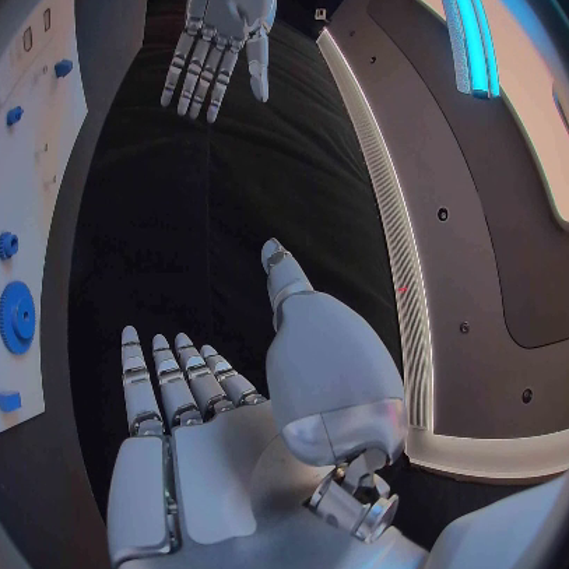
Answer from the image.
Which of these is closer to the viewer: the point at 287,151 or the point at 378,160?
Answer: The point at 287,151
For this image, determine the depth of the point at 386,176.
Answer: 130.2 cm
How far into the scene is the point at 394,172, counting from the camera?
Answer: 126.8 cm
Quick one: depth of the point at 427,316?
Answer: 108.5 cm
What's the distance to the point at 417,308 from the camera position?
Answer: 111.9 cm
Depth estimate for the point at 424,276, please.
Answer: 112.2 cm
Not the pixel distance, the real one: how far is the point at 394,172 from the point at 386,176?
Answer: 7.6 cm
